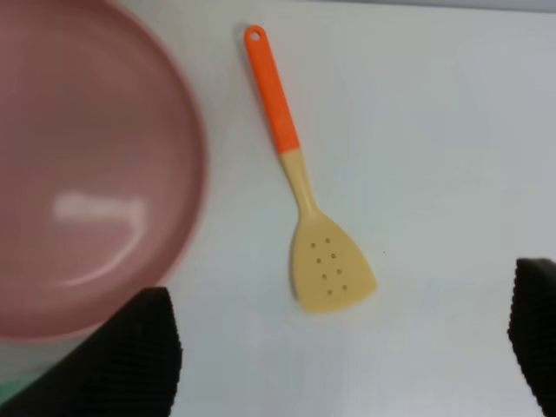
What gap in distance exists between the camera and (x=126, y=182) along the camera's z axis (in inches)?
12.51

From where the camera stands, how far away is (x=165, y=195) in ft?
1.042

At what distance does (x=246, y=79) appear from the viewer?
33.4cm

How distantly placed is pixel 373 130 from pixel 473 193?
0.079 metres

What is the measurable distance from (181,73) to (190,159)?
5.0 cm

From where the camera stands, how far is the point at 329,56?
0.342m

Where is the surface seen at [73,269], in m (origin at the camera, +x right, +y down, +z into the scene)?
(-0.119, 0.034, 0.311)

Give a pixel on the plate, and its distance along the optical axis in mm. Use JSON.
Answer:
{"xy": [86, 157], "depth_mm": 316}

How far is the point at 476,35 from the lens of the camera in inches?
13.95

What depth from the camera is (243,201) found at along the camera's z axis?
33.0cm

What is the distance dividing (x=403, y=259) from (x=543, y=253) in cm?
9.5

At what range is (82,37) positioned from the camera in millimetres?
314

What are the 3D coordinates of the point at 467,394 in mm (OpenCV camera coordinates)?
(123, 117, 339)

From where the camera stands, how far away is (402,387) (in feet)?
1.096

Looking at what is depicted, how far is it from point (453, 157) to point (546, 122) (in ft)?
0.230
